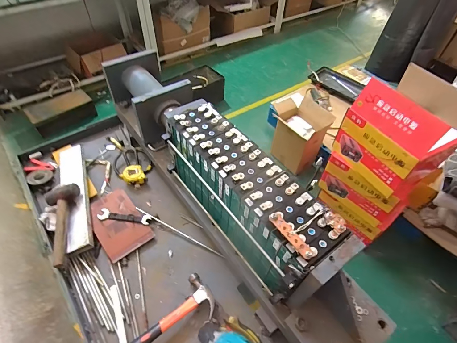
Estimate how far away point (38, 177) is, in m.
0.937
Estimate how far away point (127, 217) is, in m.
0.849
